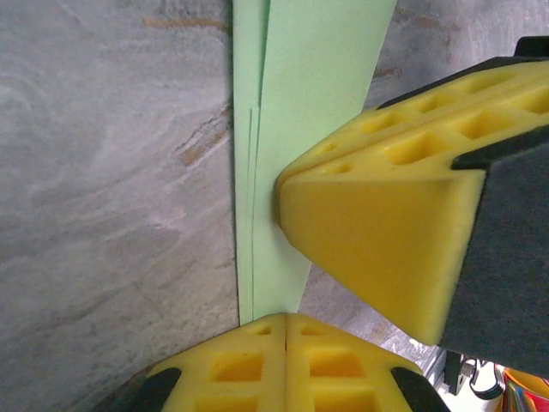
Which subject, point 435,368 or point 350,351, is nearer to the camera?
point 350,351

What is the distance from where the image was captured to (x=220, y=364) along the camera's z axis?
0.071 m

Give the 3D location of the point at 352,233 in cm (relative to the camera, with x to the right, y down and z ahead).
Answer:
(1.4, 0.5, 6.4)

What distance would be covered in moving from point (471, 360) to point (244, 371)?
0.884 feet

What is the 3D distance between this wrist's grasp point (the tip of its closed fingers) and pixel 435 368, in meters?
0.205

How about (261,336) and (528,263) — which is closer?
(528,263)

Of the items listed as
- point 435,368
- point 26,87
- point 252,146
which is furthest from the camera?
point 435,368

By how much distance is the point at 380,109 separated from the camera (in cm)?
8.9

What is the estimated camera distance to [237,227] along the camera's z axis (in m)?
0.074

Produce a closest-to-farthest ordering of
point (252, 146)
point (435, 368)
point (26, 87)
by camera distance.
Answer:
point (26, 87)
point (252, 146)
point (435, 368)

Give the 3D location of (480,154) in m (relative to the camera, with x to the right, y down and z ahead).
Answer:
(0.030, -0.008, 0.050)

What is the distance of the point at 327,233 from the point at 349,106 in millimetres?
39

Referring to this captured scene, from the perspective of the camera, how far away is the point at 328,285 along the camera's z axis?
4.23 inches

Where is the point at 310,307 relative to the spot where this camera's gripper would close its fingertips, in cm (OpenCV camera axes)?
(0.8, -0.4, 1.0)

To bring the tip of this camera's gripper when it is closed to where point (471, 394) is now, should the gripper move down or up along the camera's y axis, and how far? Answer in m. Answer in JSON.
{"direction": "down", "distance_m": 0.176}

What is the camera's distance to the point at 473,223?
0.167 feet

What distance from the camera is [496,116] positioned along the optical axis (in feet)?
0.200

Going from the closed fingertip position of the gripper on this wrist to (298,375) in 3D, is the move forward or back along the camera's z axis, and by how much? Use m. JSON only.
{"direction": "back", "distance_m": 0.032}

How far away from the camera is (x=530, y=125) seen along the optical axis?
0.052m

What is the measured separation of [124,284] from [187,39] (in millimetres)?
44

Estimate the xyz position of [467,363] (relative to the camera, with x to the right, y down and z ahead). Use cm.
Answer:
(15.1, 12.5, 26.5)

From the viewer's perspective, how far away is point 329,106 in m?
0.083

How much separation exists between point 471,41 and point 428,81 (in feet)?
0.132

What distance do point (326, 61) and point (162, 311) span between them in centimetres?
6.5

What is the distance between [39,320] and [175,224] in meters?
0.025

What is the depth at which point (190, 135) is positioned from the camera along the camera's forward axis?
0.061 metres
